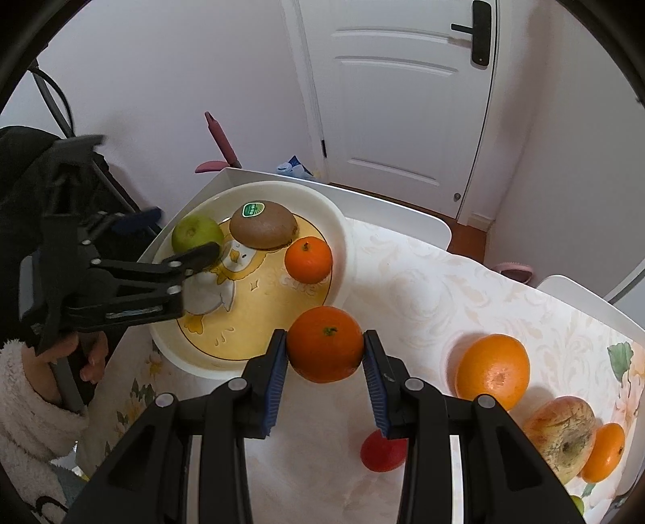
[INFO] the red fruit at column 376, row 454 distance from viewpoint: 12 cm
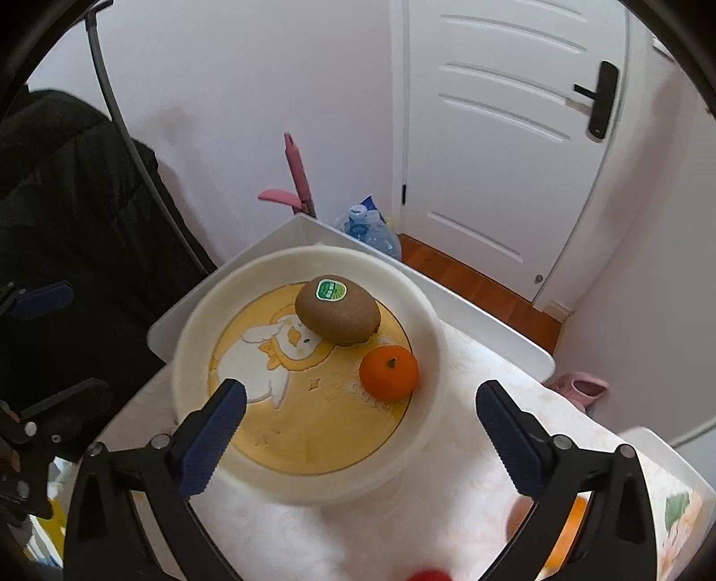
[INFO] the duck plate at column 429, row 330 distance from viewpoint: 19 cm
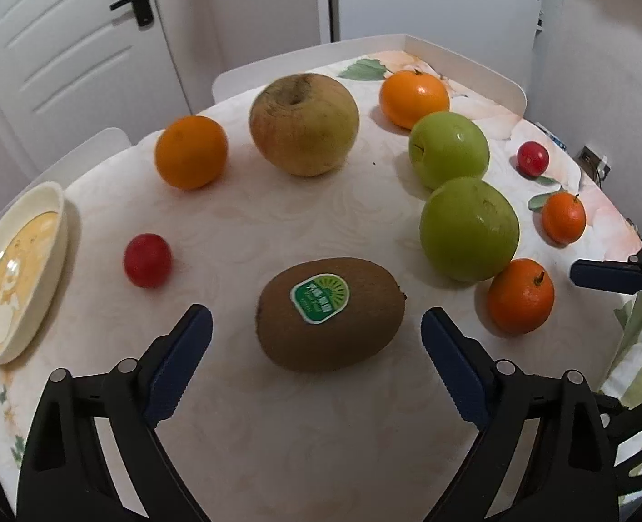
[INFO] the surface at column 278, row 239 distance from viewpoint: 16 cm
